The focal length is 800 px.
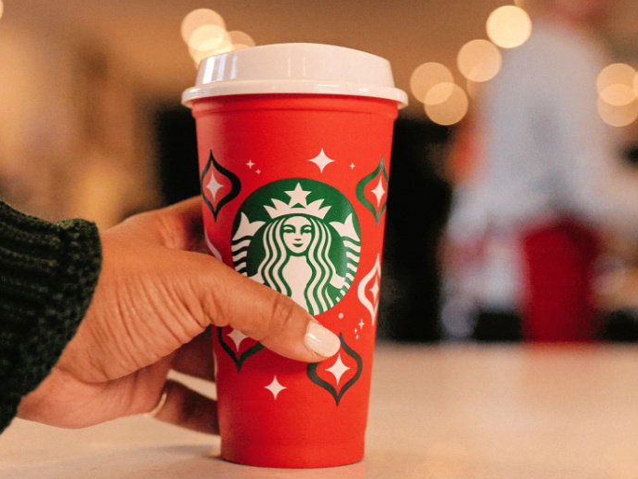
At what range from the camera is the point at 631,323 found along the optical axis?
297cm

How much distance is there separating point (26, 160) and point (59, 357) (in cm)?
616

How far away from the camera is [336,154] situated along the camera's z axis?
0.57 metres

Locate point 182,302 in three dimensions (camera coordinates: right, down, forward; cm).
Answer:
(-9, 4, 55)

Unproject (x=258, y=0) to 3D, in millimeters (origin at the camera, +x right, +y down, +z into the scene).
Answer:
(-492, -1941, 6443)

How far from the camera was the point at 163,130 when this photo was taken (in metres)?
11.2

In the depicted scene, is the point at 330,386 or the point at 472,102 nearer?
the point at 330,386

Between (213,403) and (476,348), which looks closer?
(213,403)

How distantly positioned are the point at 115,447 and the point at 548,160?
1.76 metres

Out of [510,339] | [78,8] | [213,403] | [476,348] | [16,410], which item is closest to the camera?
[16,410]

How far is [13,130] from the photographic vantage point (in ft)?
20.1

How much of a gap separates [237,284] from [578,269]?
1.77 m

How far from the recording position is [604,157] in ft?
7.00

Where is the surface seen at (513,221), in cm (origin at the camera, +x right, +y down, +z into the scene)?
(55, -5, 227)

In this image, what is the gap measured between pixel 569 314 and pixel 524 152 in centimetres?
46

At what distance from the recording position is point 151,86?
989cm

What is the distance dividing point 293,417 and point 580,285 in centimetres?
172

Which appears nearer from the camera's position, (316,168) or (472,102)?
(316,168)

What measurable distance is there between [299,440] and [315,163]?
0.20 m

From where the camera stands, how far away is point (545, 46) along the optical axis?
209 centimetres

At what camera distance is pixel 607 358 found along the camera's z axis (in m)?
1.25

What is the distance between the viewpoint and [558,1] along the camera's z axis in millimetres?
2200

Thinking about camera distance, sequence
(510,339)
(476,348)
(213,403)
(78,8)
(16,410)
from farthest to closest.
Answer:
(78,8), (510,339), (476,348), (213,403), (16,410)
